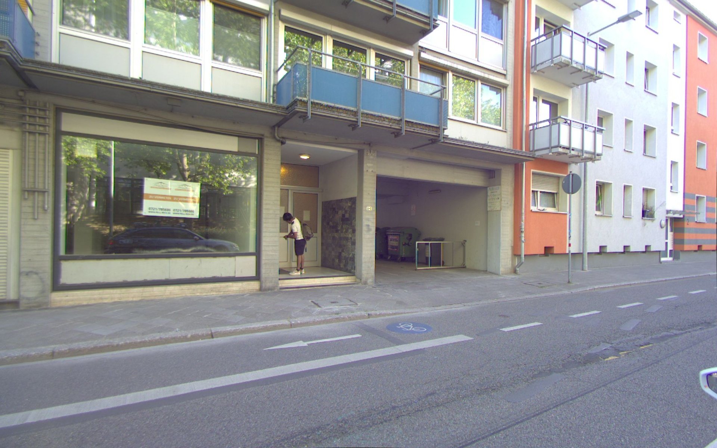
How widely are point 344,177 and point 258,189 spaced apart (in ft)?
8.97

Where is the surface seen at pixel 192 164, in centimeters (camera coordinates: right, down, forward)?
(-448, -159, 973)

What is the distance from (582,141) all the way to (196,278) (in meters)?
12.4

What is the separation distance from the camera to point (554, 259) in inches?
540

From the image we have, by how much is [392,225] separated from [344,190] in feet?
19.9

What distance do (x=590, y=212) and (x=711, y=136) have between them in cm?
1299

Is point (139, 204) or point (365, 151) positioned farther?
point (365, 151)

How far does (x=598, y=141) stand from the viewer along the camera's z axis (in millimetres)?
14762

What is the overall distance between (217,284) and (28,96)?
444 centimetres

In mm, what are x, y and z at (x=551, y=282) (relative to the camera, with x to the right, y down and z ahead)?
(5467, 1551, 10564)

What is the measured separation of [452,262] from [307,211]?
20.0 ft

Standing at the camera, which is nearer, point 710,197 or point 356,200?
point 356,200

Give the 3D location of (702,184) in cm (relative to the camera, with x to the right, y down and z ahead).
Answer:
(1876, -221, 2019)

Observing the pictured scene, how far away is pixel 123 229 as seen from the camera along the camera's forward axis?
61.1 feet

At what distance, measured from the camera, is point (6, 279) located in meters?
6.10

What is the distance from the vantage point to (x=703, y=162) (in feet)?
66.2

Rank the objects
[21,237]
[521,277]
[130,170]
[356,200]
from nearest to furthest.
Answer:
[21,237] < [356,200] < [521,277] < [130,170]

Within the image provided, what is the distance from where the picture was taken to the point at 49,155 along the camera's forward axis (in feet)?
20.8

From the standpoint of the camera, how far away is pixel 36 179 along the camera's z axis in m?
6.21

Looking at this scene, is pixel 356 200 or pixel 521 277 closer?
pixel 356 200

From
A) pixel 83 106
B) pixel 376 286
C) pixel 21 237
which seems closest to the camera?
pixel 21 237

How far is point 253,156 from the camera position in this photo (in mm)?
8564

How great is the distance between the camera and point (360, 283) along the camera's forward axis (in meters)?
9.23
